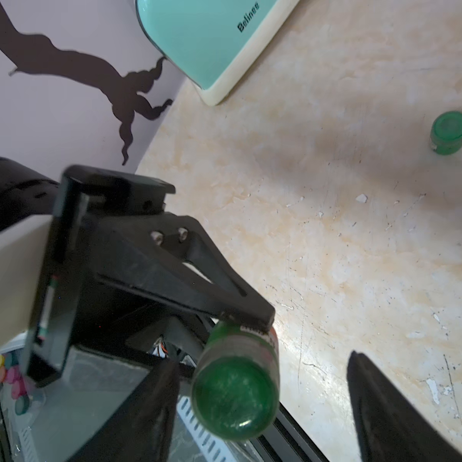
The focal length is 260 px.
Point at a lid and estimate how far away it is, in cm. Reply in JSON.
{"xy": [235, 393], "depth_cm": 9.2}
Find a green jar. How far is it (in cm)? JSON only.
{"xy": [451, 127], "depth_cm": 27.1}
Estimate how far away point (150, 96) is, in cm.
59.4
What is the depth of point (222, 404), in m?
0.092
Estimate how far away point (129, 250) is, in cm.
10.2
